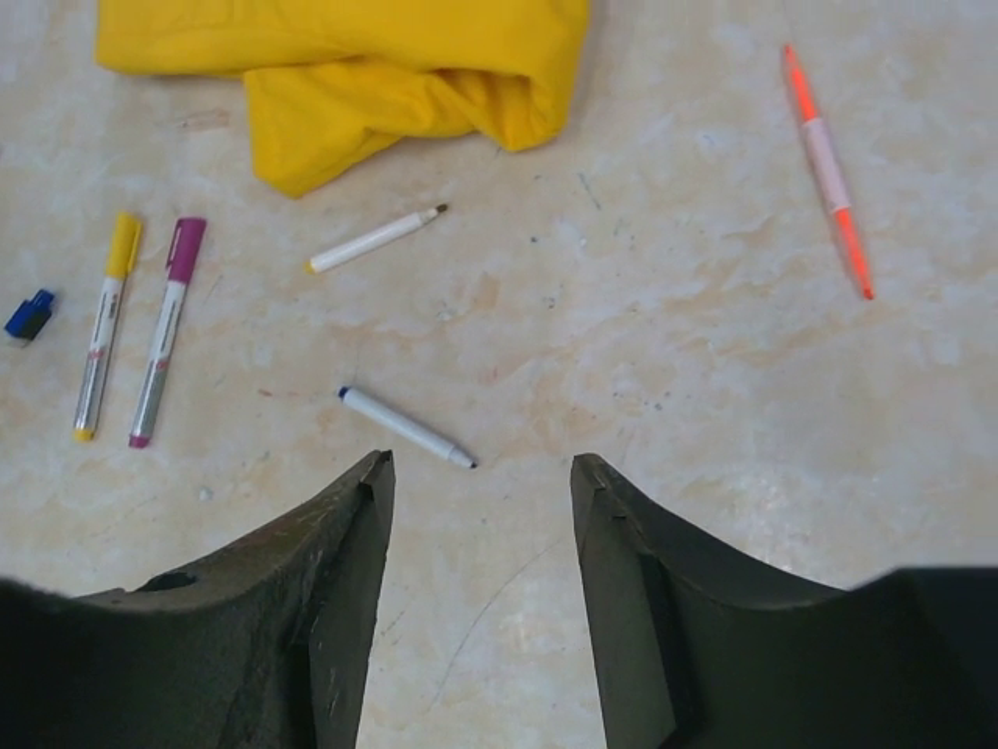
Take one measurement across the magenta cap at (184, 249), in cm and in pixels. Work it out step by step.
Actual size ≈ 3.9 cm
Endpoints: (177, 280), (193, 216)
Size in pixels = √((193 − 177)² + (280 − 216)²) = 66 px
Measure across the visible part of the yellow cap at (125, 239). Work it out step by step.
Actual size ≈ 4.0 cm
Endpoints: (117, 278), (131, 214)
Size in pixels = √((131 − 117)² + (278 − 214)²) = 66 px
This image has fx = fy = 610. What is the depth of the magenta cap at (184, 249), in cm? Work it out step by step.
Depth = focal length × actual size / size in pixels = 610 × 3.9 / 66 = 36.0 cm
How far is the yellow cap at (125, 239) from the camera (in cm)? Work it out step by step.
Depth = focal length × actual size / size in pixels = 610 × 4.0 / 66 = 37.0 cm
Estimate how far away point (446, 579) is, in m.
0.313
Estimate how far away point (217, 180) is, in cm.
37.3
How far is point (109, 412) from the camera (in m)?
0.367
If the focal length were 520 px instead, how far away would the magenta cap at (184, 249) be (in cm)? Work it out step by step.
Depth = focal length × actual size / size in pixels = 520 × 3.9 / 66 = 30.7 cm
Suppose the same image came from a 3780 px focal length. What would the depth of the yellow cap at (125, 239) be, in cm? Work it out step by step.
Depth = focal length × actual size / size in pixels = 3780 × 4.0 / 66 = 229.1 cm
